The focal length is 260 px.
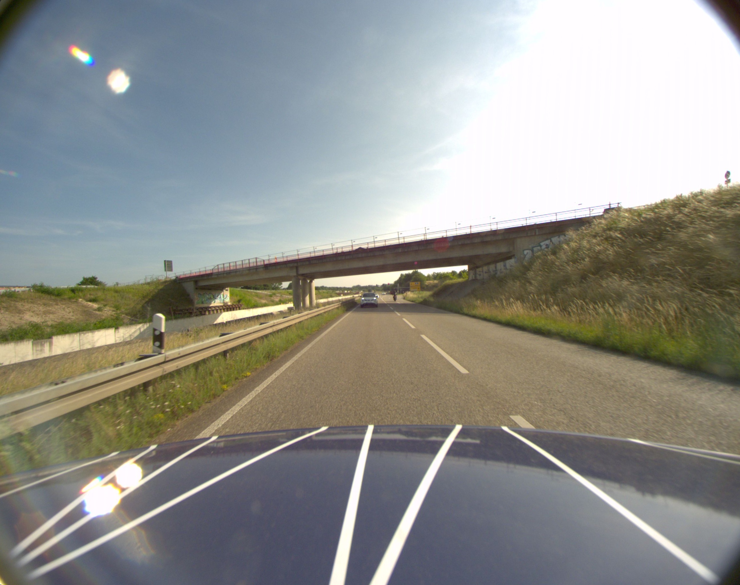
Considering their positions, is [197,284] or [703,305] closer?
[703,305]

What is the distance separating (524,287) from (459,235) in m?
11.9

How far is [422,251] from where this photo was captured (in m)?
30.9

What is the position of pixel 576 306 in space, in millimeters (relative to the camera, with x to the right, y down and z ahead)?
(9021, 473, 11418)

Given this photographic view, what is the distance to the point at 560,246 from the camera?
1926 centimetres

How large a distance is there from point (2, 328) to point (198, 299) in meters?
28.7

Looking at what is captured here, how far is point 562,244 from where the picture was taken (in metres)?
19.3

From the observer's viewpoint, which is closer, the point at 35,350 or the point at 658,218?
the point at 658,218

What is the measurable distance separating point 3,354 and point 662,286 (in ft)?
144

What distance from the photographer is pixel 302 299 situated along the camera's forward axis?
142 ft

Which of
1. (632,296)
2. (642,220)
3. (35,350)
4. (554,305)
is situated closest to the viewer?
(632,296)

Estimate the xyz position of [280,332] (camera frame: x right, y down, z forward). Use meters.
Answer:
(-2.87, 1.18, 8.18)

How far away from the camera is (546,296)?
579 inches

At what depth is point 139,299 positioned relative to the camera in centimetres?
4978

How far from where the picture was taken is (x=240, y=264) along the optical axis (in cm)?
4748

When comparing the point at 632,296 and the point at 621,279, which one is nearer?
the point at 632,296

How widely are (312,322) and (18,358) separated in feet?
99.7

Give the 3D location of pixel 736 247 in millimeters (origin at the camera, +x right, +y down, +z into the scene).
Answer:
(12409, -1640, 8843)

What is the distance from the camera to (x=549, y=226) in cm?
2357

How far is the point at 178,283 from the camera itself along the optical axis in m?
59.3

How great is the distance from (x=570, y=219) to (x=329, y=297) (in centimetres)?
2234

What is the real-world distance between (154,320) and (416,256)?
38.9m

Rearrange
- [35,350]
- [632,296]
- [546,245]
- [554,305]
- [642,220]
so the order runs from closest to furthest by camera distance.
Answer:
1. [632,296]
2. [554,305]
3. [642,220]
4. [546,245]
5. [35,350]
